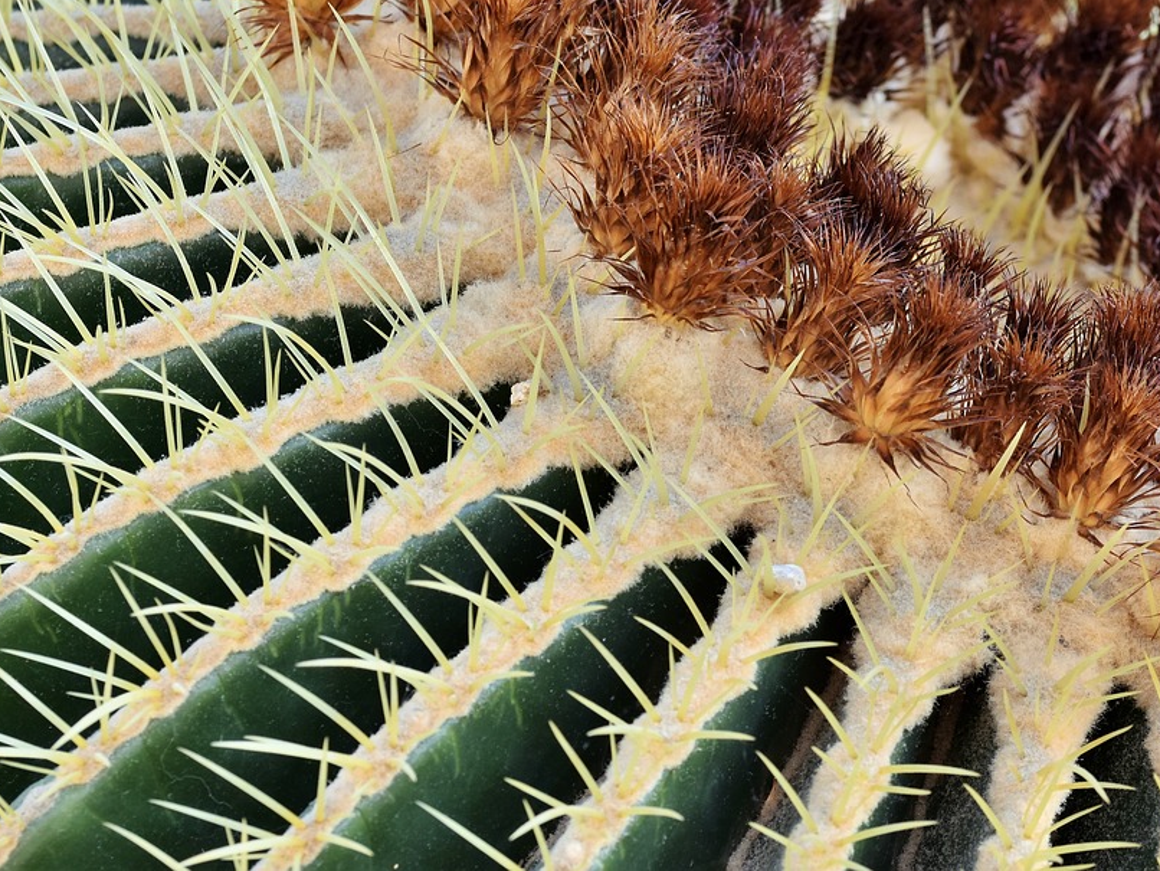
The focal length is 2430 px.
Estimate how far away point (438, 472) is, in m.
0.40
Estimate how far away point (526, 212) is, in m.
0.43
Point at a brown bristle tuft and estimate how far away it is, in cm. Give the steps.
Position in the image: (910, 372)
Opposite edges: (874, 451), (949, 284)
Apparent size = √((949 - 874)² + (451 - 284)²) = 183 px
Actual size ≈ 3.1 cm
Distance from the camera = focal length × actual size / apparent size = 2430 × 3.1 / 183 = 41.2 cm
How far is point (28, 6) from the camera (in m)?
0.47
